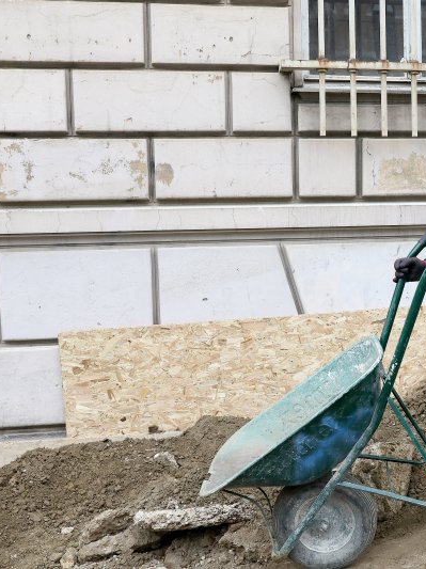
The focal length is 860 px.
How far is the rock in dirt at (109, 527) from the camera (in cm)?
427.0
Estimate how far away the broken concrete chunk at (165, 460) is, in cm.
509.0
